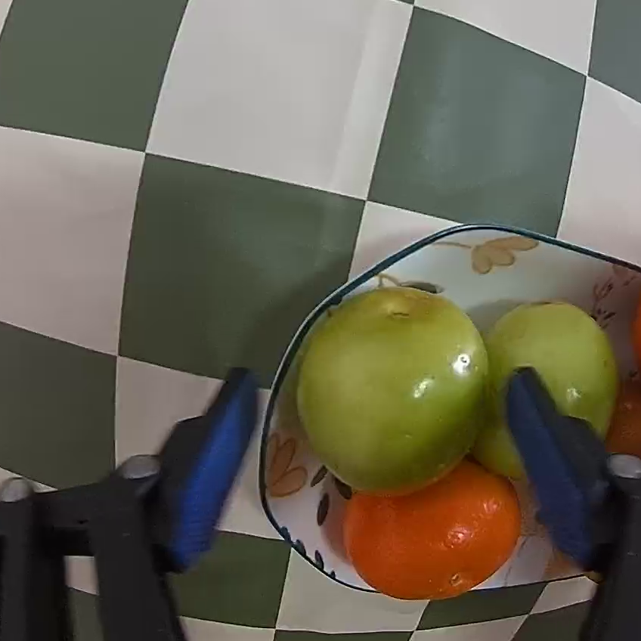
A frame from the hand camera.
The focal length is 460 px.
Query: Which of the checkered table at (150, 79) and the big green apple is at the greater distance from the camera?
Result: checkered table
Query: need width of the big green apple
Give it in cm. Digits only.
Result: 4.9
